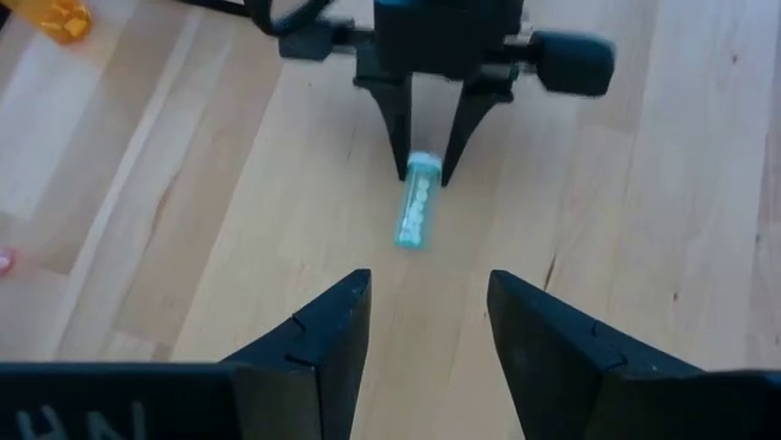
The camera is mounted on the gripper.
forward distance from the gripper tips along the tool axis to the pale blue-green bottle at 424,164 (inches) = 6
